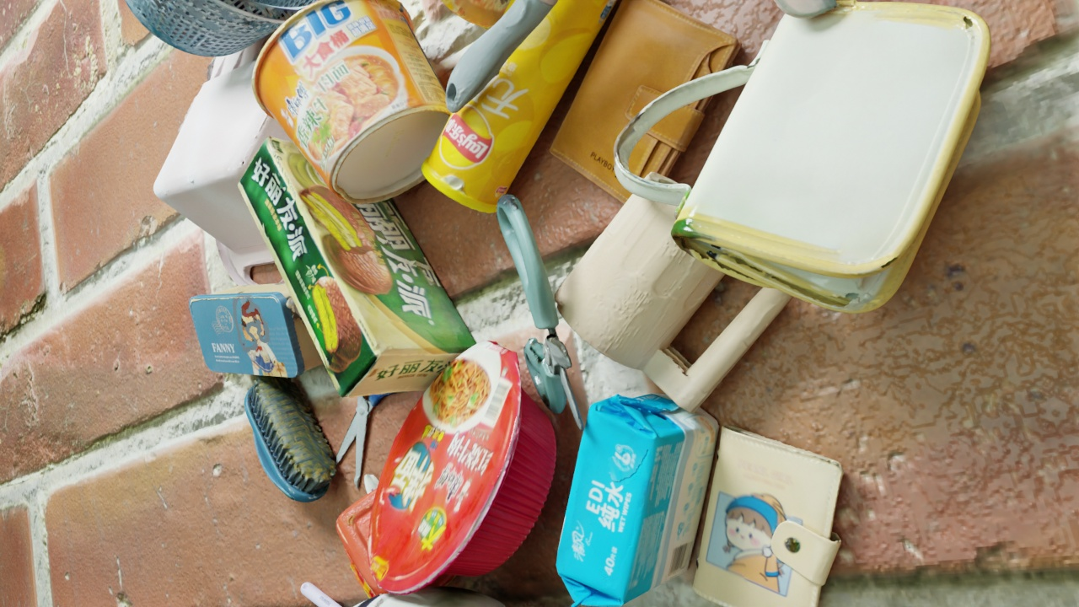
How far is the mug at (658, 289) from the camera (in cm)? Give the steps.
Edges: (591, 245), (740, 359)
True size across the line of sight ~ 12.2 cm
Size in the image = sqrt((740 - 591)**2 + (359 - 245)**2) = 188 px
Focal length ~ 770 px
Depth = focal length * true size / size in the image = 770 * 12.2 / 188 = 50.0 cm
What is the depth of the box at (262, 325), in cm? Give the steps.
Edges: (189, 300), (320, 363)
True size across the line of sight ~ 14.9 cm
Size in the image = sqrt((320 - 189)**2 + (363 - 300)**2) = 145 px
Depth = focal length * true size / size in the image = 770 * 14.9 / 145 = 79.1 cm
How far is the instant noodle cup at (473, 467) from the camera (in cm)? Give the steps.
Edges: (493, 342), (392, 594)
True size across the line of sight ~ 20.2 cm
Size in the image = sqrt((493 - 392)**2 + (594 - 342)**2) = 271 px
Depth = focal length * true size / size in the image = 770 * 20.2 / 271 = 57.4 cm
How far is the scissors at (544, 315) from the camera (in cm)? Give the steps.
Edges: (504, 195), (561, 411)
True size across the line of sight ~ 15.4 cm
Size in the image = sqrt((561 - 504)**2 + (411 - 195)**2) = 223 px
Depth = focal length * true size / size in the image = 770 * 15.4 / 223 = 53.2 cm
